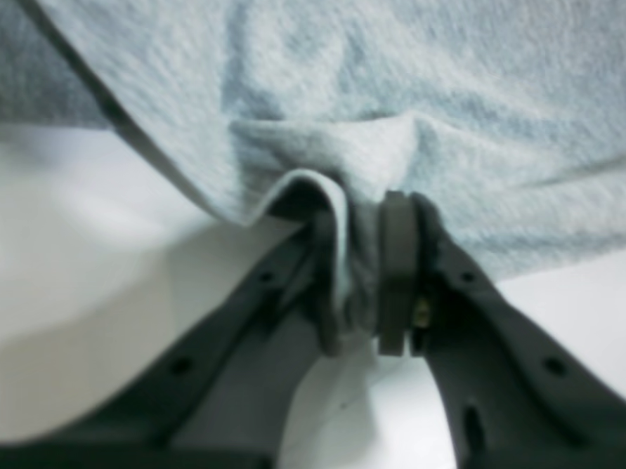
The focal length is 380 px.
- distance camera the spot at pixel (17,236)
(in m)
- 0.112 m.
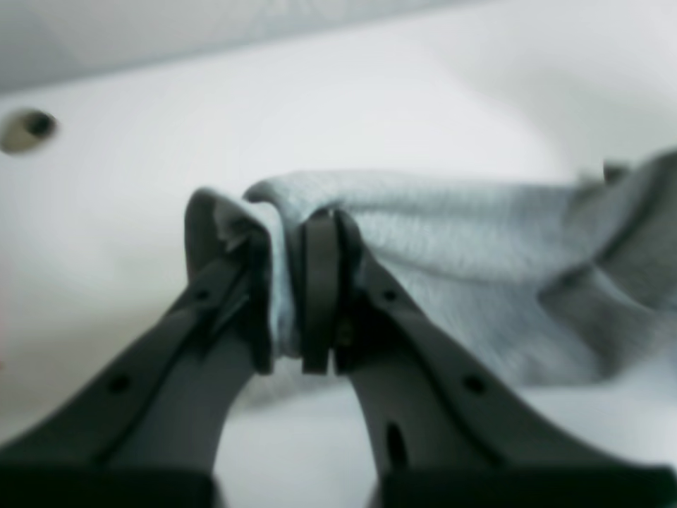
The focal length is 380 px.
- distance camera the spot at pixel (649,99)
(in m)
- 0.418 m.
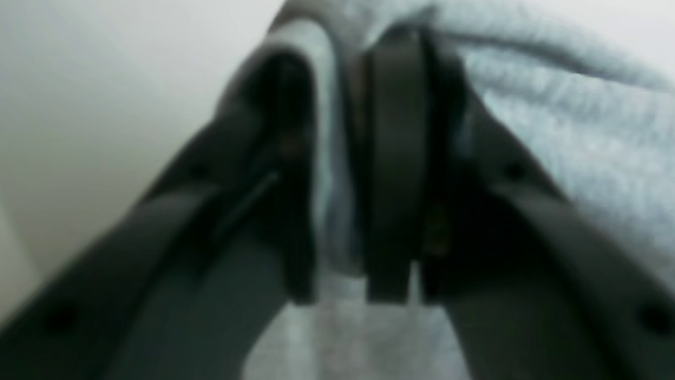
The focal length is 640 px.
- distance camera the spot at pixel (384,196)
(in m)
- 0.096 m.
